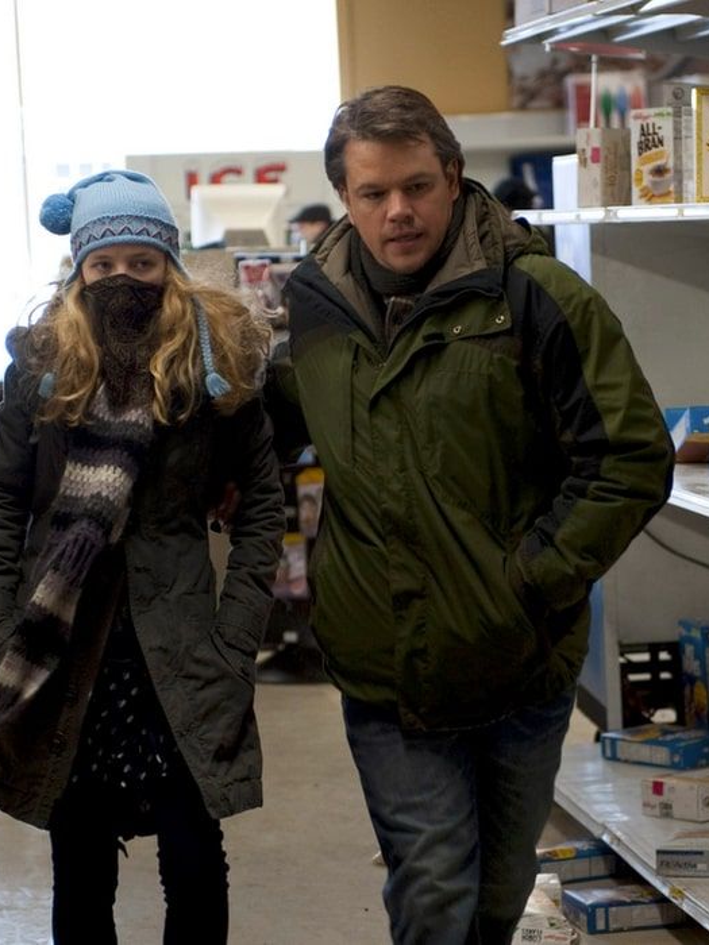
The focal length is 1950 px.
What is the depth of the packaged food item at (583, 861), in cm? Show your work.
Edge pixels: (538, 866), (617, 856)
Actual size ~ 18.6 cm
Size in pixels = sqrt((617 - 538)**2 + (866 - 856)**2) = 80 px
Depth = focal length * actual size / size in pixels = 1950 * 18.6 / 80 = 453.4 cm
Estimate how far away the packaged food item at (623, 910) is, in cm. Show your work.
Edge pixels: (563, 912), (672, 903)
Actual size ~ 24.1 cm
Size in pixels = sqrt((672 - 563)**2 + (912 - 903)**2) = 109 px
Depth = focal length * actual size / size in pixels = 1950 * 24.1 / 109 = 431.1 cm
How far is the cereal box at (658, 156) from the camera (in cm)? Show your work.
Edge pixels: (654, 107), (656, 205)
Actual size ~ 22.6 cm
Size in pixels = sqrt((656 - 654)**2 + (205 - 107)**2) = 98 px
Depth = focal length * actual size / size in pixels = 1950 * 22.6 / 98 = 449.7 cm
